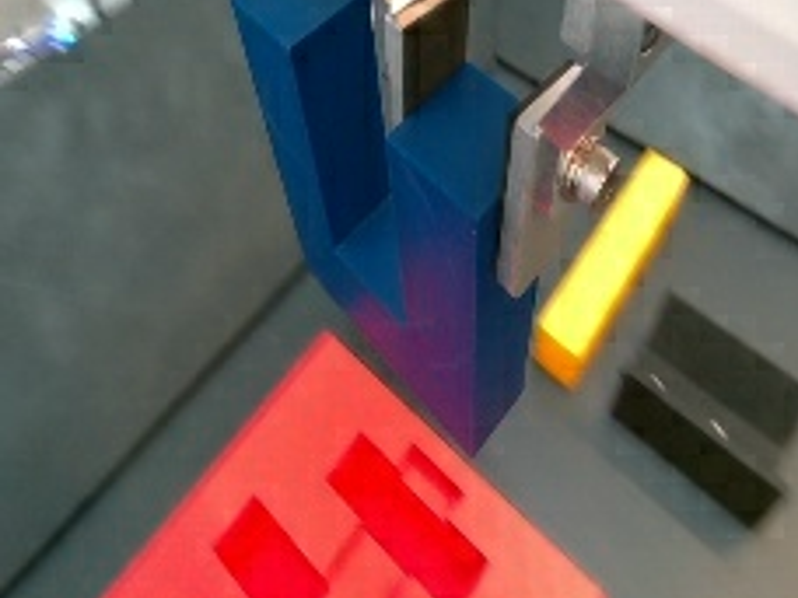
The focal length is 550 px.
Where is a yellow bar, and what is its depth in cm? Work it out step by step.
Location: (596, 288)
Edges: (546, 370), (668, 161)
Apparent size = sqrt((668 - 546)^2 + (370 - 161)^2) = 242 px
True size: about 20.2 cm
Depth = focal length * true size / apparent size = 550 * 20.2 / 242 = 45.9 cm
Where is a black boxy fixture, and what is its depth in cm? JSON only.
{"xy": [736, 421], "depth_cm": 42.3}
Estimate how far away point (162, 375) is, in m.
0.430
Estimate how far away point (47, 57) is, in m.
0.382
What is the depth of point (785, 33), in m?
0.062
